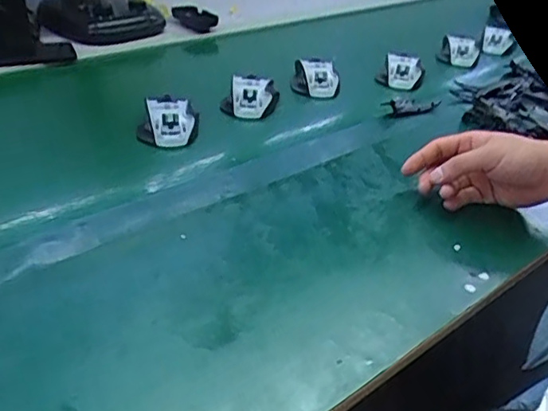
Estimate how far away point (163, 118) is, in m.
0.665
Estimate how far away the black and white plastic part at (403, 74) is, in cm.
87.5
